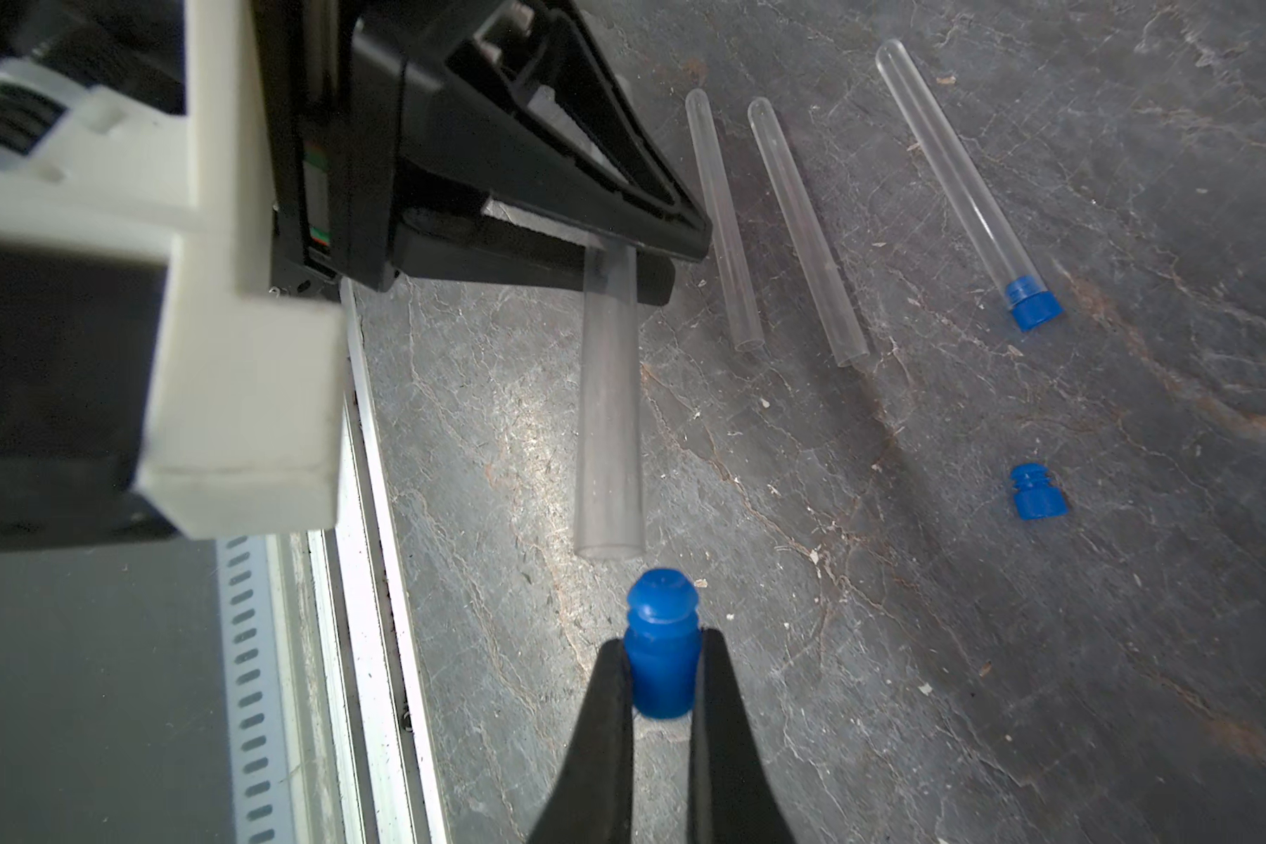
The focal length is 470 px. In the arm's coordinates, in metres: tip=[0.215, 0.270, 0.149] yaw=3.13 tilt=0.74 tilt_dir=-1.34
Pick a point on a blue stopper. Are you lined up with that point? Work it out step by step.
Blue stopper: pixel (665, 622)
Going straight down, the gripper lands at: (650, 678)
Offset right in the picture ≈ 0.005 m
Offset up in the picture ≈ 0.012 m
Picture right, in the arm's axes = (cos(yaw), sin(yaw)) = (cos(3.13), sin(3.13)) = (-1.000, 0.012)
Picture up, in the arm's axes = (-sin(yaw), cos(yaw)) = (-0.012, -1.000)
Move = offset right × picture right + offset up × picture up = 0.005 × (-1.000, 0.012) + 0.012 × (-0.012, -1.000) = (-0.005, -0.012) m
New position = tip + move = (0.215, 0.270) + (-0.005, -0.012) = (0.210, 0.258) m
Length of the move = √((-0.005)² + (-0.012)²) = 0.013 m
Lined up (within 0.02 m)? 0.013 < 0.02, so yes
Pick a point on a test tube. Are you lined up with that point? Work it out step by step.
Test tube: pixel (1035, 306)
Going straight down, the gripper lands at: (650, 678)
Offset right in the picture ≈ 0.147 m
Offset up in the picture ≈ 0.119 m
Picture right, in the arm's axes = (cos(yaw), sin(yaw)) = (cos(3.13), sin(3.13)) = (-1.000, 0.012)
Picture up, in the arm's axes = (-sin(yaw), cos(yaw)) = (-0.012, -1.000)
Move = offset right × picture right + offset up × picture up = 0.147 × (-1.000, 0.012) + 0.119 × (-0.012, -1.000) = (-0.148, -0.117) m
New position = tip + move = (0.215, 0.270) + (-0.148, -0.117) = (0.067, 0.153) m
Length of the move = √((-0.148)² + (-0.117)²) = 0.189 m
Lined up (within 0.02 m)? 0.189 ≥ 0.02, so no
